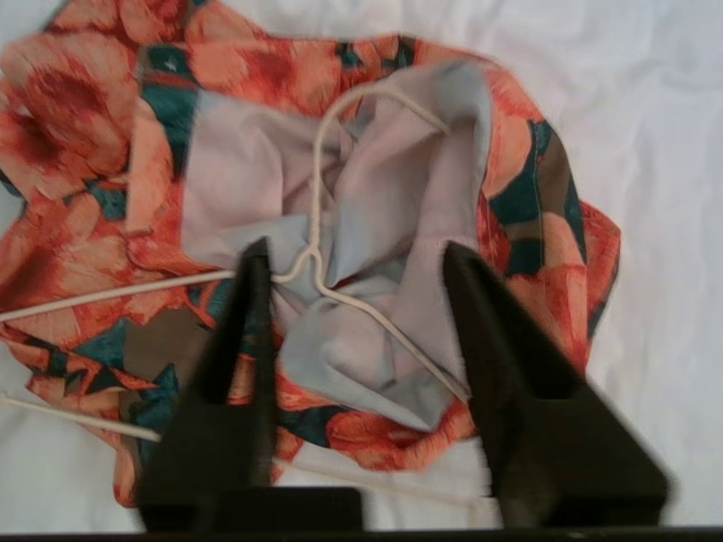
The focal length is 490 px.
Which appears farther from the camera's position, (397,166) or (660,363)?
(660,363)

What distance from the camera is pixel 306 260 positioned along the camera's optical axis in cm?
25.3

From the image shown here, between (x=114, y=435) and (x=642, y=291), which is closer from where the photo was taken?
(x=114, y=435)

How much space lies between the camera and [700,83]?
1.260 ft

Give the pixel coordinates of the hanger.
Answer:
[315, 223]

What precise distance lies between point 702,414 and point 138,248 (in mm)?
409

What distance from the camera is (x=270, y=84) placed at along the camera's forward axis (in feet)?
0.869

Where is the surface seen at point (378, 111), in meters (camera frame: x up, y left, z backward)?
(0.085, -0.009, -0.260)

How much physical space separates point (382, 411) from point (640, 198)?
260 millimetres

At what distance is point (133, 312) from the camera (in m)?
0.242

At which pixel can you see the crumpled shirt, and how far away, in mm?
[69,128], 248 mm

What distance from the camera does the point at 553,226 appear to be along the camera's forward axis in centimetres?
24.5

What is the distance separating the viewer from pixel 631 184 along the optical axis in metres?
0.366

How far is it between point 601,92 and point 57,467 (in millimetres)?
433

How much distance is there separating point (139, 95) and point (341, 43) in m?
0.122

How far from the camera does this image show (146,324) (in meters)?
0.242

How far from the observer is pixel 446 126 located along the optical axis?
0.801 feet

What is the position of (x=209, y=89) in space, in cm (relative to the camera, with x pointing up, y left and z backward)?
(9.6, 8.0, -25.0)
